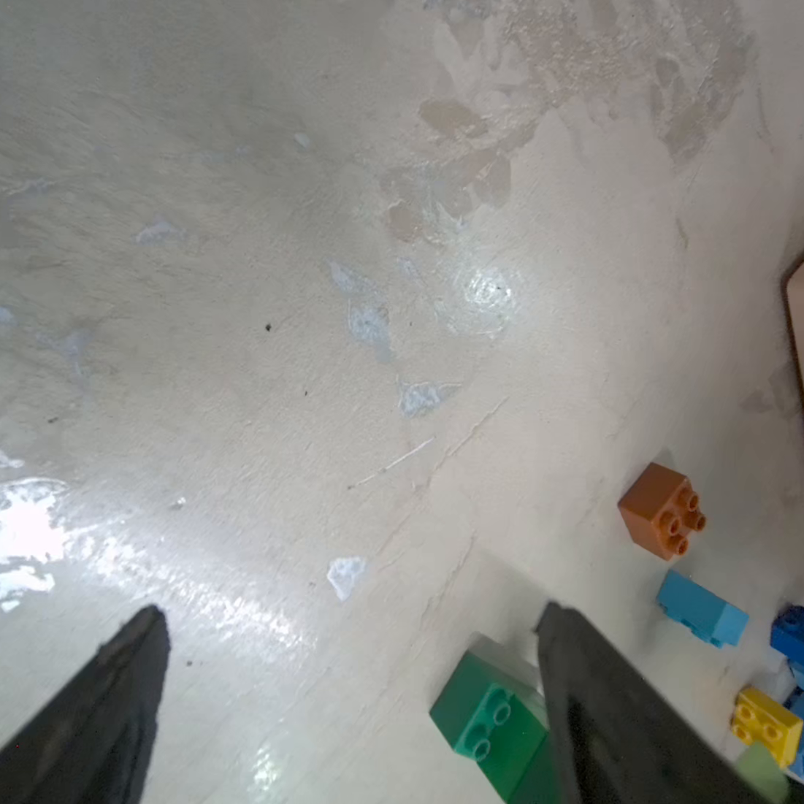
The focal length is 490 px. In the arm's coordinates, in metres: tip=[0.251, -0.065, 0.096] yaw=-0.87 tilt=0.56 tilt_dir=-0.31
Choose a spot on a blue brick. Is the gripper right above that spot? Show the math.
Blue brick: at (716, 618)
Spot straight below the gripper: (255, 480)
Error right in the image ≈ 0.233 m
Error up in the image ≈ -0.112 m
Image right, in the arm's axes = (cos(yaw), sin(yaw)) = (cos(-0.87), sin(-0.87)) = (0.645, -0.764)
Image up, in the arm's axes = (-sin(yaw), cos(yaw)) = (0.764, 0.645)
Move = error right * image right + error up * image up = 0.233 * (0.645, -0.764) + (-0.112) * (0.764, 0.645) = (0.065, -0.250) m
New position = tip + move = (0.251, -0.065) + (0.065, -0.250) = (0.316, -0.315) m
Length of the move = sqrt(0.065^2 + (-0.250)^2) = 0.258 m
Lined up (within 0.02 m)? 0.258 >= 0.02, so no
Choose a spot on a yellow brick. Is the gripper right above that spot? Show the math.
Yellow brick: at (764, 722)
Spot straight below the gripper: (255, 480)
Error right in the image ≈ 0.340 m
Error up in the image ≈ -0.232 m
Image right, in the arm's axes = (cos(yaw), sin(yaw)) = (cos(-0.87), sin(-0.87)) = (0.645, -0.764)
Image up, in the arm's axes = (-sin(yaw), cos(yaw)) = (0.764, 0.645)
Move = error right * image right + error up * image up = 0.340 * (0.645, -0.764) + (-0.232) * (0.764, 0.645) = (0.042, -0.409) m
New position = tip + move = (0.251, -0.065) + (0.042, -0.409) = (0.293, -0.474) m
Length of the move = sqrt(0.042^2 + (-0.409)^2) = 0.411 m
Lined up (within 0.02 m)? 0.411 >= 0.02, so no
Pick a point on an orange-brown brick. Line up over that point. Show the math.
Orange-brown brick: at (657, 506)
Spot straight below the gripper: (255, 480)
Error right in the image ≈ 0.191 m
Error up in the image ≈ -0.046 m
Image right, in the arm's axes = (cos(yaw), sin(yaw)) = (cos(-0.87), sin(-0.87)) = (0.645, -0.764)
Image up, in the arm's axes = (-sin(yaw), cos(yaw)) = (0.764, 0.645)
Move = error right * image right + error up * image up = 0.191 * (0.645, -0.764) + (-0.046) * (0.764, 0.645) = (0.088, -0.176) m
New position = tip + move = (0.251, -0.065) + (0.088, -0.176) = (0.339, -0.241) m
Length of the move = sqrt(0.088^2 + (-0.176)^2) = 0.197 m
Lined up to begin with (within 0.02 m)? 0.197 >= 0.02, so no
